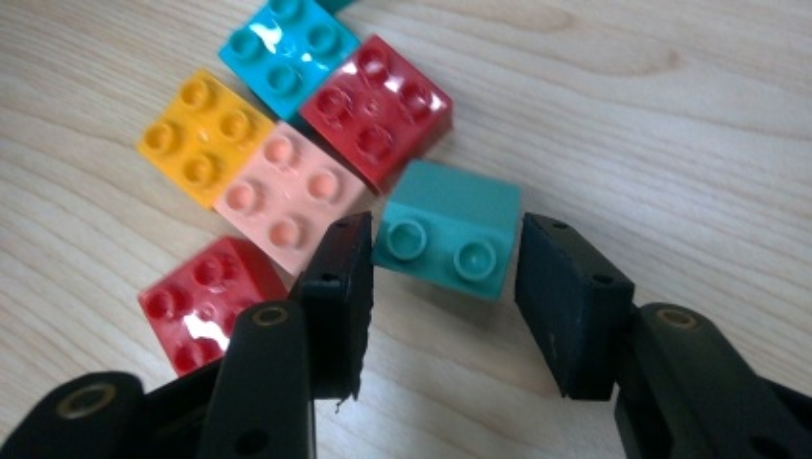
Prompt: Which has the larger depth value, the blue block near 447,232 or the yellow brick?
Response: the yellow brick

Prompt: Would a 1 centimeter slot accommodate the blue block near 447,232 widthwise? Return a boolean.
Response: false

